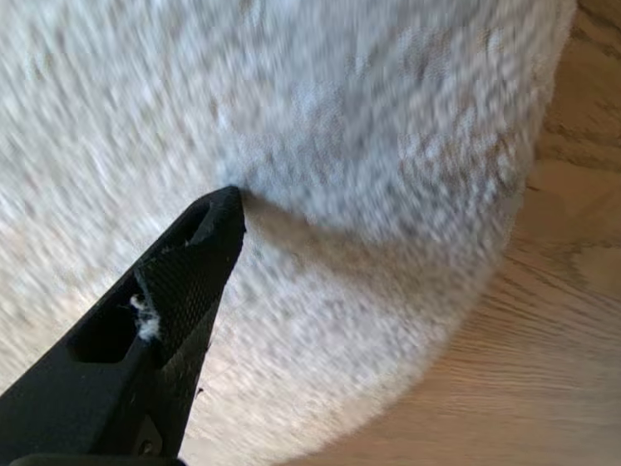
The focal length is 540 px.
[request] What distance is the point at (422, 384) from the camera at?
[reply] Approximately 31.4 cm
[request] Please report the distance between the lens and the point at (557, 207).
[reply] Approximately 22.7 cm
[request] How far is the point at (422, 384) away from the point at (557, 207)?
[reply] Approximately 14.0 cm
